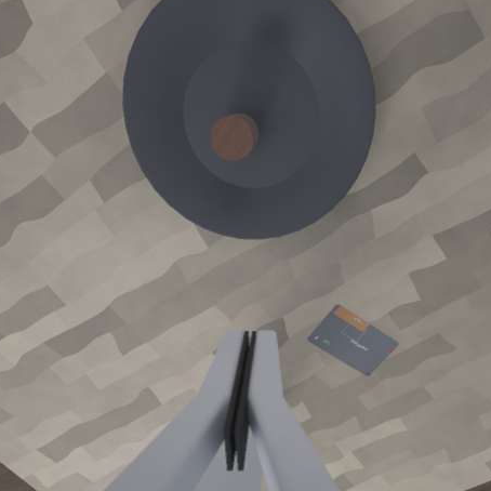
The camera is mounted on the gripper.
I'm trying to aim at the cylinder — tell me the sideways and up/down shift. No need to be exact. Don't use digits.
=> three centimetres to the left, five centimetres up
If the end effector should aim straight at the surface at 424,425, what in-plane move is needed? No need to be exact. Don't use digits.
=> seventeen centimetres to the right, twenty-eight centimetres down
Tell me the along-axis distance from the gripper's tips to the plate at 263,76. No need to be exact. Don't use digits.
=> twenty-six centimetres
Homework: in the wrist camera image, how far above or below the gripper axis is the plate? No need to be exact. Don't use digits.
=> nine centimetres up
